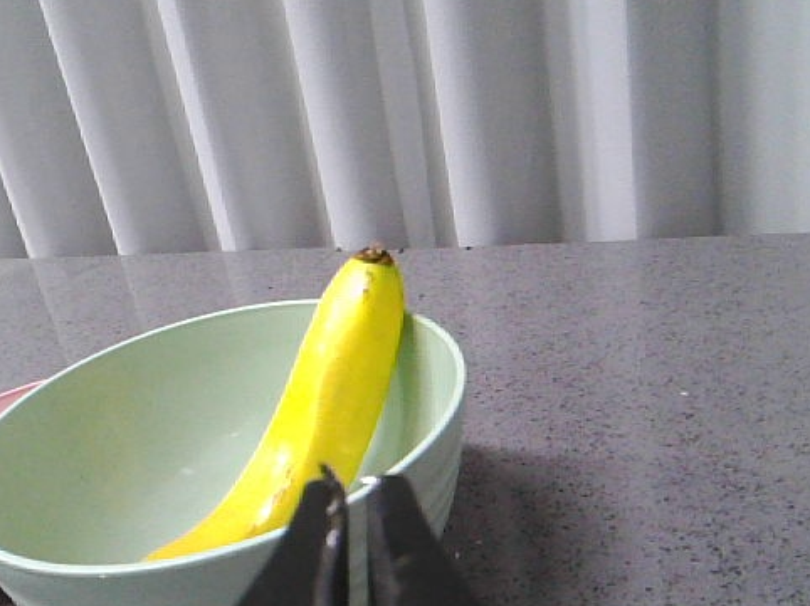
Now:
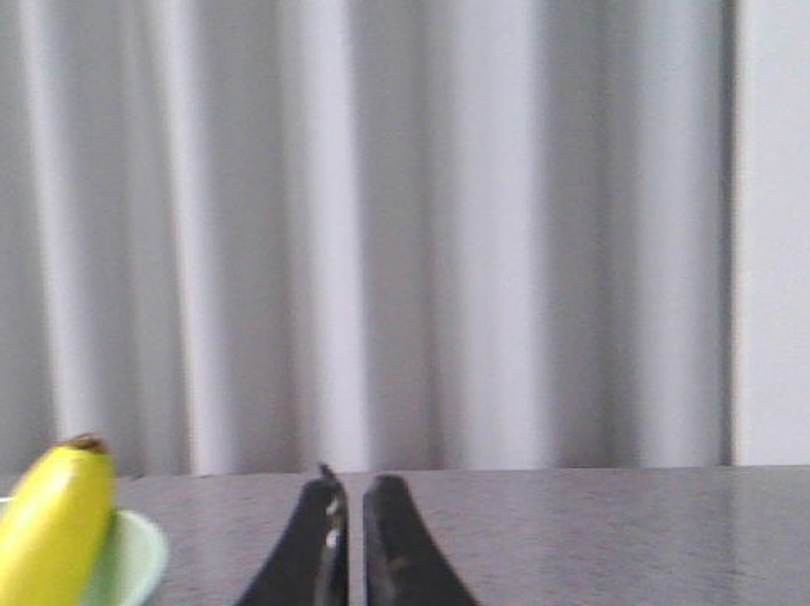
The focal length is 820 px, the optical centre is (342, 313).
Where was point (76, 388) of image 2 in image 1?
[337, 167]
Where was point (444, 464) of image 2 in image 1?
[726, 224]
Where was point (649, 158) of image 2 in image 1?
out of view
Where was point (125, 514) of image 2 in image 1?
[419, 319]
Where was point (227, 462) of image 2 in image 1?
[486, 231]
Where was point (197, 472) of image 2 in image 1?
[459, 243]
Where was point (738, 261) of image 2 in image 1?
out of view
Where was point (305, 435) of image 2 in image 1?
[568, 201]
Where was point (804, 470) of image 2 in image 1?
out of view
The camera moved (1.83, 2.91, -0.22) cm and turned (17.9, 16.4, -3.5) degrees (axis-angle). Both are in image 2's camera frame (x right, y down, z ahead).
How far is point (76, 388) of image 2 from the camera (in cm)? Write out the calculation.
In image 1: (337, 167)
Lens distortion: small
Without the rotation = (337, 167) rotated by (-17.9, -16.4, 3.5) degrees = (96, 419)
Disparity in y = 419 − 388 = 31 px
Pixels from centre = 419 − 313 = 106 px
Depth = (focal length × move down − pixels from centre × move ahead) / disparity = (820 × 2.91 − 106 × (-0.22)) / 31 = (2386.2 − (-23.32)) / 31 = 2409.52 / 31 = 77.7 cm
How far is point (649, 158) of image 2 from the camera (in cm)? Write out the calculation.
In image 1: out of view, so can't triangulate
Depth by eye ≈ 64.7 cm
